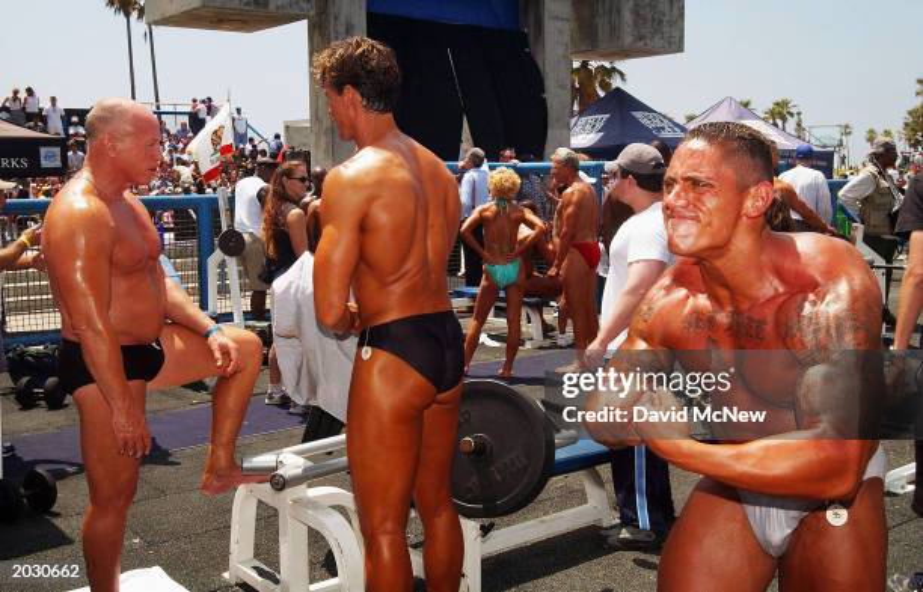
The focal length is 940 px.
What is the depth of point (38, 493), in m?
4.98
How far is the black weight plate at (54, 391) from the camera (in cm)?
751.2
